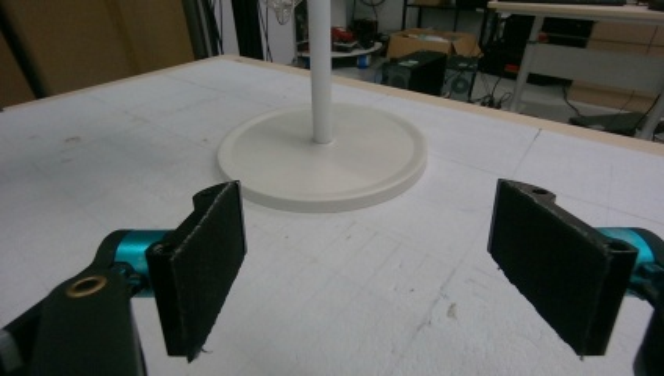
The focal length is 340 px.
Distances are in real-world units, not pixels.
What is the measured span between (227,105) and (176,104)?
7.9cm

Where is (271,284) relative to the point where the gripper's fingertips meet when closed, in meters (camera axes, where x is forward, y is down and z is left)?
(0.099, 0.054, 0.046)

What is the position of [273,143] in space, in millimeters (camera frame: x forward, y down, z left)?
(346, -45, 59)

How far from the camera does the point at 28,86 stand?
165.7cm

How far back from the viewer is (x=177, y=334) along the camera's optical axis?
6.6cm

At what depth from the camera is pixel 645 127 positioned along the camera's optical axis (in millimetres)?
1553

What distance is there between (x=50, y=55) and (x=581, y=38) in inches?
115.10

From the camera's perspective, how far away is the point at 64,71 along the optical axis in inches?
64.89

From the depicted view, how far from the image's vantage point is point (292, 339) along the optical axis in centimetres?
18.1

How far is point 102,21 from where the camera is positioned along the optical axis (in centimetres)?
167.1

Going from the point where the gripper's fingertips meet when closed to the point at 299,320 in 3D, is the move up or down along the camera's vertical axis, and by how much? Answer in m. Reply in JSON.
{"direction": "down", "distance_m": 0.068}

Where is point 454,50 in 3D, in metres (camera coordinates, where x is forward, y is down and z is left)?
(2.499, -1.005, -0.907)

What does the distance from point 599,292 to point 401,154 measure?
264 mm

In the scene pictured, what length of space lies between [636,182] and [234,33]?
159.0 centimetres

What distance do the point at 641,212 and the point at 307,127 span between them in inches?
11.90

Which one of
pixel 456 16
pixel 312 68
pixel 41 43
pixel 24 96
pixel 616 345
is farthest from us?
pixel 456 16

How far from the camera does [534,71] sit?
5.867 feet

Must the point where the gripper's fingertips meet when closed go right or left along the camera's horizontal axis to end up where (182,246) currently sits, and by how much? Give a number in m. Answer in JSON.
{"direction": "left", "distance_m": 0.038}

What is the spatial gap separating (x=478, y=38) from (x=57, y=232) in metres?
3.260

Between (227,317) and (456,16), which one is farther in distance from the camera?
(456,16)

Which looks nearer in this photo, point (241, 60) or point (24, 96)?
point (241, 60)

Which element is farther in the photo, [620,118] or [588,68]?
[620,118]

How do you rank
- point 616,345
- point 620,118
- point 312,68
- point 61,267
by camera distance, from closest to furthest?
point 616,345, point 61,267, point 312,68, point 620,118

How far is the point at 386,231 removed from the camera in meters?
0.251

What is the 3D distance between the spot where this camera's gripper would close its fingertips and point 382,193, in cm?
16.6

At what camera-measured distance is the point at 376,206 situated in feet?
0.905

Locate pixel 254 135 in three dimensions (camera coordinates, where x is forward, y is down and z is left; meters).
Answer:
(0.363, -0.055, 0.082)
